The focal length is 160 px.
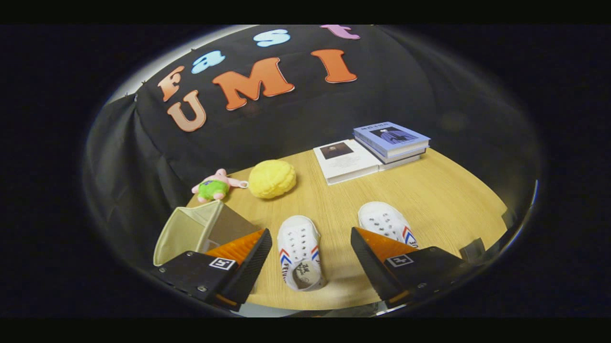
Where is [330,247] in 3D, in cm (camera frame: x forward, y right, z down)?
(27.3, 4.8, 17.2)

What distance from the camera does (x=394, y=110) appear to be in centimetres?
72.7

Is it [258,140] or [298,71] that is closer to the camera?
[298,71]

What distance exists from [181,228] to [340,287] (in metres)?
0.389

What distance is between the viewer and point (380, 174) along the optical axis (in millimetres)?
416

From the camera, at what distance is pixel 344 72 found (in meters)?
0.606

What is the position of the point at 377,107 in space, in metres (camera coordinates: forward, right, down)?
(0.722, 0.387, -0.401)

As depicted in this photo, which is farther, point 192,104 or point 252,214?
point 192,104

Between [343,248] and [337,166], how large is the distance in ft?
0.964

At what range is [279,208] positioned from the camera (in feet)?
1.409

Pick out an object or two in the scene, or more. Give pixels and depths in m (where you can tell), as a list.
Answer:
- white book [345, 160]: 0.499 m
- table [444, 200]
- yellow ball [272, 179]: 0.425 m
- small pink plush toy [215, 185]: 0.524 m

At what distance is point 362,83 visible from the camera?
2.096 feet

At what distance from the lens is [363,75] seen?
1.999 ft

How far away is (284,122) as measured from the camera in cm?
75.6

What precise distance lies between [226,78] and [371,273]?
904 mm

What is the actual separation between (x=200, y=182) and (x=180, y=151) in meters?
0.291

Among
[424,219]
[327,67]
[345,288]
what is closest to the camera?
[345,288]

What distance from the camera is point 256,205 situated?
1.571ft
